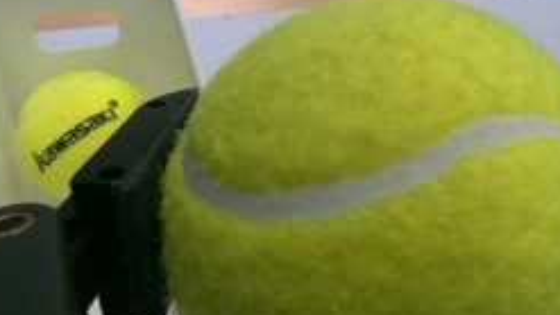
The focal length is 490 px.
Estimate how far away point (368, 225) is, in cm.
5.6
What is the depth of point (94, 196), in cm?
7.5
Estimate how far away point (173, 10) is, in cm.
24.0
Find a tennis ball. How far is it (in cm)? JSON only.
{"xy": [82, 103], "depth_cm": 22.7}
